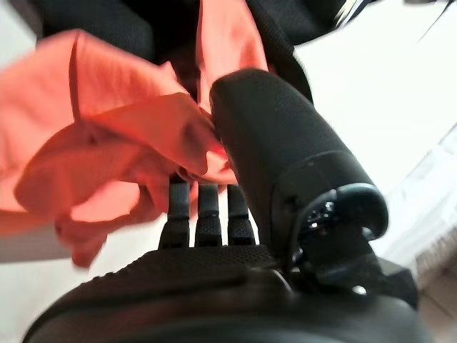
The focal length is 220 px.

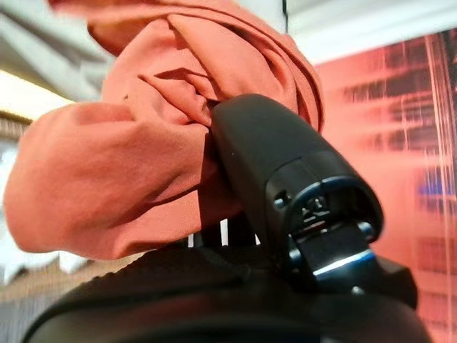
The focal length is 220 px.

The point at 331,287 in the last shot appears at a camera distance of 1.9 inches.
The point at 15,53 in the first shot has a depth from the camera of 5.8 inches.
